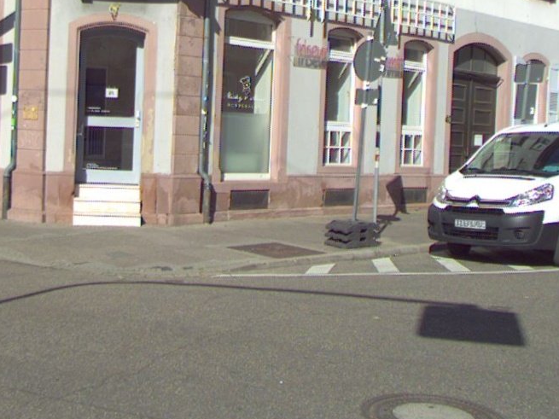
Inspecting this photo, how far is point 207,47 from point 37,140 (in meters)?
3.07

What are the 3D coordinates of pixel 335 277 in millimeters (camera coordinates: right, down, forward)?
(590, 709, 9545)

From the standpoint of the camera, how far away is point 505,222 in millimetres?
11183

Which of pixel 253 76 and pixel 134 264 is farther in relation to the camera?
pixel 253 76

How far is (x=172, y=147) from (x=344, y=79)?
496cm

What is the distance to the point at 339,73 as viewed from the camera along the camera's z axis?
55.2 ft

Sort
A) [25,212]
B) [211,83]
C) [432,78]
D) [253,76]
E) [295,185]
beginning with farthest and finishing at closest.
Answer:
1. [432,78]
2. [253,76]
3. [295,185]
4. [211,83]
5. [25,212]

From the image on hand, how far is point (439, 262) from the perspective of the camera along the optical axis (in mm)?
11193

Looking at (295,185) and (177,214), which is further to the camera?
(295,185)

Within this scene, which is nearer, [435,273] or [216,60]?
[435,273]

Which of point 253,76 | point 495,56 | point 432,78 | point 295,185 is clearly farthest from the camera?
point 495,56

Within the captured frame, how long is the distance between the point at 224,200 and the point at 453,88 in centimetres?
686

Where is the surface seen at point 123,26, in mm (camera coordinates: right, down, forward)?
(-2511, -2812, 13231)

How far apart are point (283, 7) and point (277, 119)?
190cm

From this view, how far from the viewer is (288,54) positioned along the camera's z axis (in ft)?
49.0

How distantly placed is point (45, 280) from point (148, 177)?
472 centimetres

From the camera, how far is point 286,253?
36.8 ft

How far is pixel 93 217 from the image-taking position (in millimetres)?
12726

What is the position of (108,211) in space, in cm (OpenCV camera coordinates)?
(-262, 4, 1274)

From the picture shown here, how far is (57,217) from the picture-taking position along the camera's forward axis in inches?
505

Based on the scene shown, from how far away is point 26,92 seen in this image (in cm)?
1277

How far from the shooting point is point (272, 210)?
14886 mm

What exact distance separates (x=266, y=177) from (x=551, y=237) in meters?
5.38
